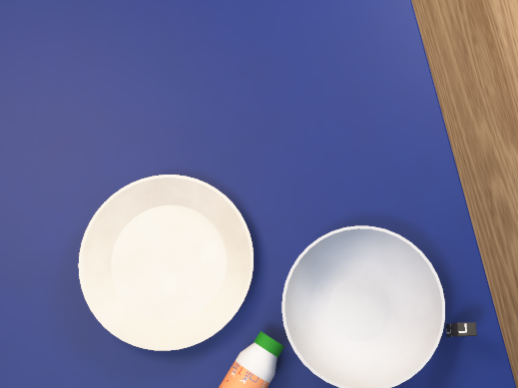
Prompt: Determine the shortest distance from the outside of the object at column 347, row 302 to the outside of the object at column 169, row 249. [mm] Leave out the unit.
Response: 45

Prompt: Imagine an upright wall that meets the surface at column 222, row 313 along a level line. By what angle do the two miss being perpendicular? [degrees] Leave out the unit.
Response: 36

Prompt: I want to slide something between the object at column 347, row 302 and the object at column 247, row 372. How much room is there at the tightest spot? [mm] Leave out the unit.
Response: 16

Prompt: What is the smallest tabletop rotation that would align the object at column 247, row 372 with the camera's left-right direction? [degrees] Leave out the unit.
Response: 58

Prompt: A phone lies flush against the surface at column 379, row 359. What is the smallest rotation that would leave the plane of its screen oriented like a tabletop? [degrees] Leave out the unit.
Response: 42

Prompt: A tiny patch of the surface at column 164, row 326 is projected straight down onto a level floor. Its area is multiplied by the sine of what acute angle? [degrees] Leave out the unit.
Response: 56

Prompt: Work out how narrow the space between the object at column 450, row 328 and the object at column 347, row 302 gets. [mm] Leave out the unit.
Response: 11

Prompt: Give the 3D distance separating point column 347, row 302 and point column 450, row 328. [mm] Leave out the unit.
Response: 110

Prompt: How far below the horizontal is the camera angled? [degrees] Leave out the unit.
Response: 79

